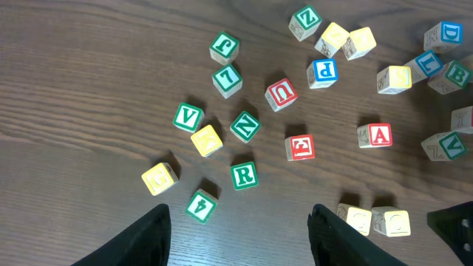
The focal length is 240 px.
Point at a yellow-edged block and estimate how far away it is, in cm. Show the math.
Pixel: (205, 140)
Edge pixels: (199, 130), (213, 151)
Span in pixels = √((213 − 199)² + (151 − 130)²) = 25 px
Physical span ≈ 3.2 cm
Distance = focal length × physical span / span in pixels = 240 × 3.2 / 25 = 30.7 cm
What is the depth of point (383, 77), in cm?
33.3
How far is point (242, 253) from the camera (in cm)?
31.2
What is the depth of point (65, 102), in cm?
33.3
